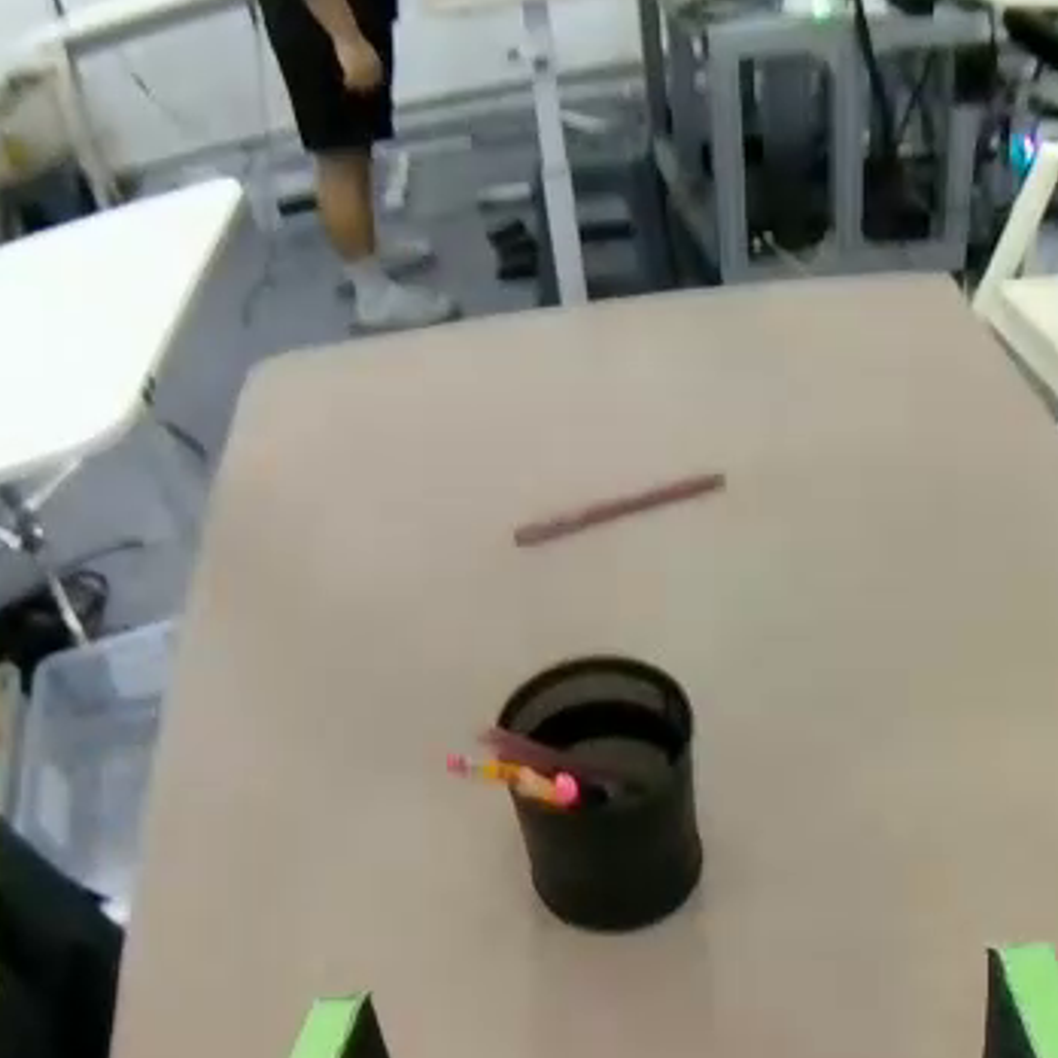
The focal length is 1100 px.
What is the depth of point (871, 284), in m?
0.876
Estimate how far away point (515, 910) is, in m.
0.505
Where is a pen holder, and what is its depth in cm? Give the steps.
Position in the image: (615, 858)
Edge pixels: (591, 657), (610, 927)
Size in pixels = √((610 - 591)² + (927 - 657)²) = 271 px
True size ≈ 12.0 cm
Depth = focal length × true size / size in pixels = 1100 × 12.0 / 271 = 48.7 cm
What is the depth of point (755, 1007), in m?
0.466
